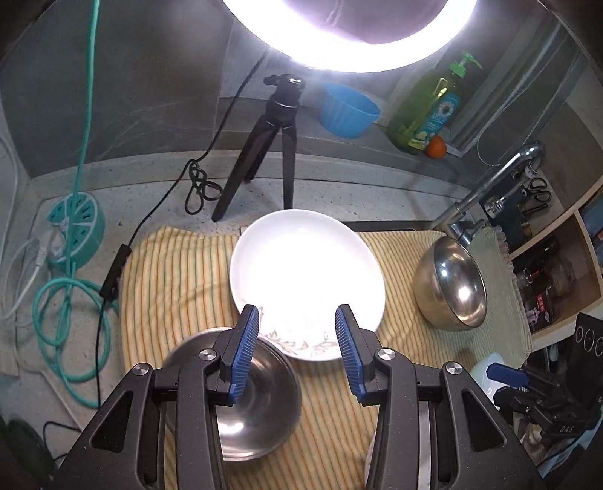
what is distance between the black tripod at (x=271, y=135) and the striped cloth at (x=173, y=271)
Tell me briefly. Answer: Somewhere around 18.1 cm.
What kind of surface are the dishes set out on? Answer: They are on a striped cloth spread over a light countertop.
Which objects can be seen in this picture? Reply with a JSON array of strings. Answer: ["white plate", "metal bowls", "blue bowl", "green bottle", "tripod", "ring light", "striped cloth", "faucet", "teal cord", "scissors", "robot grippers"]
Camera distance of the striped cloth at (x=173, y=271)? Tell me briefly. Answer: I'd estimate 22.8 cm.
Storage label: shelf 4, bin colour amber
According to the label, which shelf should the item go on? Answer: The item should go on shelf 4.
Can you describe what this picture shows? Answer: Black robot grippers with blue tips reach over a cloth-covered counter holding a white plate and metal bowls, with a lit ring light behind them.
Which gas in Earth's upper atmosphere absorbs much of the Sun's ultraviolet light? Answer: Ozone
